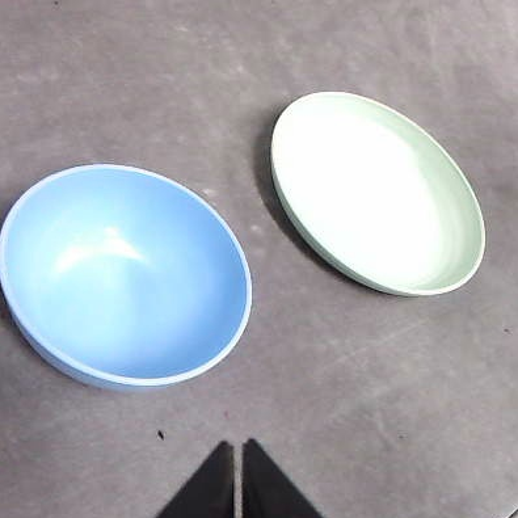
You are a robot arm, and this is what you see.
Q1. moving the green plate seen at (x=370, y=189) right: does that increase its distance from the gripper?
Options: No | Yes
A1. Yes

Q2. Considering only the image, should the untouched blue bowl seen at (x=126, y=274) be slid left or right to align with the gripper?
Options: right | left
A2. right

Q3. In the camera image, is the green plate seen at (x=370, y=189) up or down from the untouched blue bowl seen at (x=126, y=274)?
Options: up | down
A3. up

